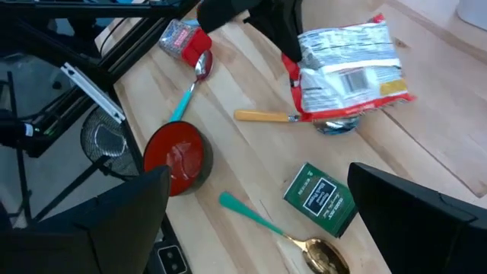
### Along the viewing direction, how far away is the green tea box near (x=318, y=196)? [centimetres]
30.4 cm.

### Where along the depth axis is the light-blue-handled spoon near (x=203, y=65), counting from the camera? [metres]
0.459 m.

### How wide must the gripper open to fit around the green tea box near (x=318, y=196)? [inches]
2.2 in.

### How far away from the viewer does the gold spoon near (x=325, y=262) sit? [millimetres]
289 mm.

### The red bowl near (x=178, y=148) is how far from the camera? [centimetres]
40.0 cm.

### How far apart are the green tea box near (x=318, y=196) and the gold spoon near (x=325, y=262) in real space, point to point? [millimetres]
75 mm.

